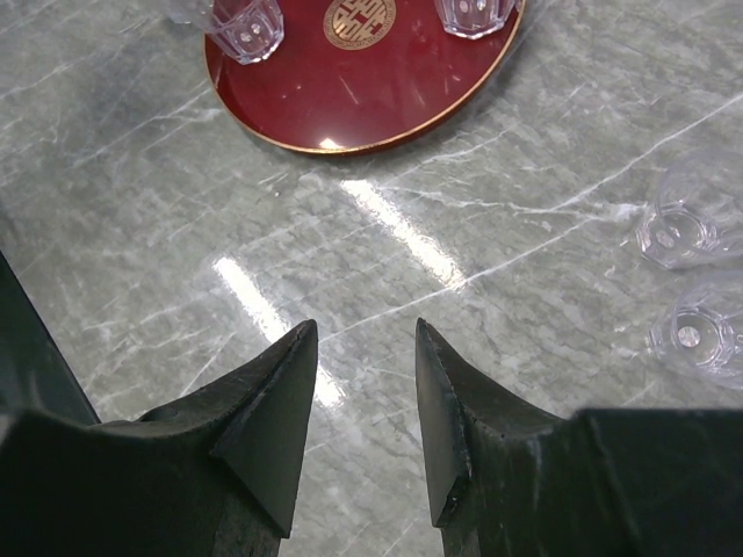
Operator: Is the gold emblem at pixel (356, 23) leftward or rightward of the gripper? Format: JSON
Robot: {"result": "left"}
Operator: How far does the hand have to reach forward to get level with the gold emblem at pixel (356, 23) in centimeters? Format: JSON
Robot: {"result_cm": 37.3}
